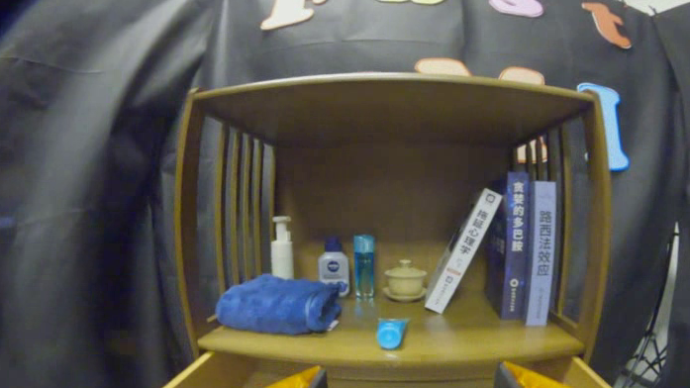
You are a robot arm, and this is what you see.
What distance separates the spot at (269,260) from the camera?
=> Estimated at 0.643 m.
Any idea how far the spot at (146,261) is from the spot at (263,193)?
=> It's about 0.413 m.
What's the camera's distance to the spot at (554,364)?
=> The spot at (554,364) sits about 0.318 m away.
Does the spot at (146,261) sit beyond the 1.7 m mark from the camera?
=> No.
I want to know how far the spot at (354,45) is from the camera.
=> Looks like 0.820 m.
